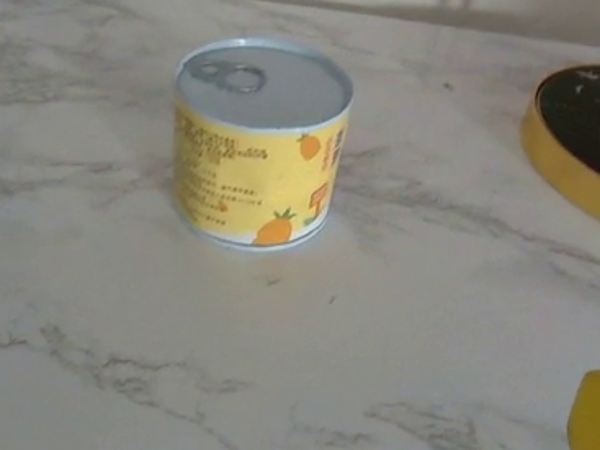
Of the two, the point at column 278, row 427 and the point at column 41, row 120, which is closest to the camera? the point at column 278, row 427
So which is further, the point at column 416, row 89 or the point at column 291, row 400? the point at column 416, row 89
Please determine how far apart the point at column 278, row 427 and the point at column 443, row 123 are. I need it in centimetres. around 22.0 cm
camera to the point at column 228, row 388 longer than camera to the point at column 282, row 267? no
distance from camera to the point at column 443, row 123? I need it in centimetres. around 37.4 cm
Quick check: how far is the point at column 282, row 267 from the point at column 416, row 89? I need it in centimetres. around 18.1 cm
